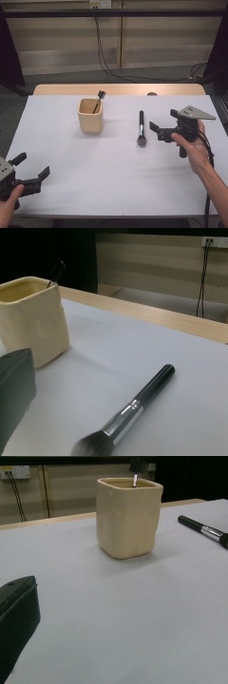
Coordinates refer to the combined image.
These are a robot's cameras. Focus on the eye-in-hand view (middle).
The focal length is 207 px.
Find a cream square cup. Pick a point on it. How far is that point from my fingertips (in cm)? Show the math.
Where the fingertips would meet: at (130, 353), depth ~ 11.2 cm
Cream square cup: at (28, 318), depth ~ 25.4 cm
Ahead = object depth - fingertip depth = 25.4 - 11.2 = 14.2 cm
Right of the fingertips ~ -11.5 cm
Down from the fingertips ~ -3.5 cm
Total distance = sqrt(ahead**2 + right**2 + down**2) = sqrt(14.2**2 + (-11.5)**2 + (-3.5)**2) = 18.6 cm
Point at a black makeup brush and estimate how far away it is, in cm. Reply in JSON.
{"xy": [127, 414], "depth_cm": 21.0}
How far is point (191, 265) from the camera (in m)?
1.304
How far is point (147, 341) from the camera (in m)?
0.339
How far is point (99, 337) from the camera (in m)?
0.358
